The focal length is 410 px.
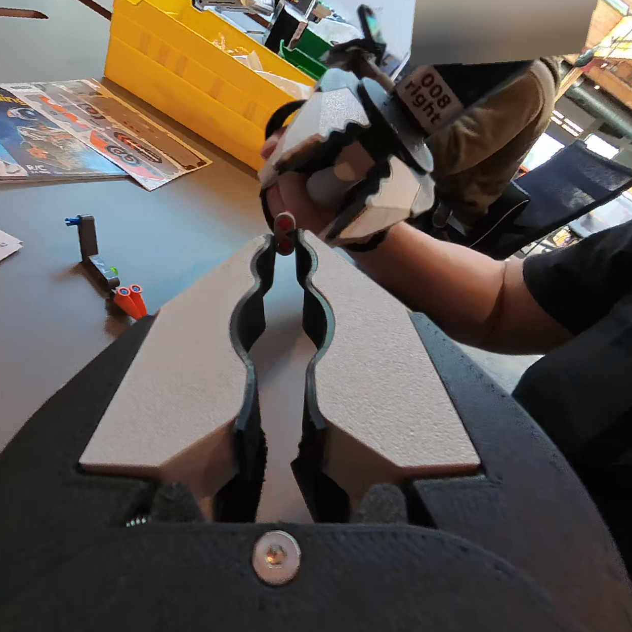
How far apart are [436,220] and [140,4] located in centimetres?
74.7

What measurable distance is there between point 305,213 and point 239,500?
170 mm

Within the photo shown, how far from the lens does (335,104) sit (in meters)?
0.194

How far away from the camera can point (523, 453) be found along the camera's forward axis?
0.071m

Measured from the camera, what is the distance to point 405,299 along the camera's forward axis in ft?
1.431

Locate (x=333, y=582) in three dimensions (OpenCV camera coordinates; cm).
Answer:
(0.2, 3.1, 5.2)

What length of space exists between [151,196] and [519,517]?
359 millimetres

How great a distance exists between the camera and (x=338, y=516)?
0.222 metres

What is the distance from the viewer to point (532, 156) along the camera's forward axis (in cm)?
400.0

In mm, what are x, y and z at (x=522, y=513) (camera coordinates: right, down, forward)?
(29, 27, 64)

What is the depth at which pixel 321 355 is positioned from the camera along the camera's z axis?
86mm

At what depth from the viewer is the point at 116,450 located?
6.7 centimetres

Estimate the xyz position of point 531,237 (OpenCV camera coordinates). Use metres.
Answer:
(0.576, -0.225, 1.125)

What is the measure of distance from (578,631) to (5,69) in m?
0.518

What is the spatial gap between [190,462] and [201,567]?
1.8 centimetres

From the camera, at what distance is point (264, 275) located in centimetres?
11.9

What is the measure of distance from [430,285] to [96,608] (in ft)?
1.300

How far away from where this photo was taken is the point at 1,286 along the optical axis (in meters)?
0.210
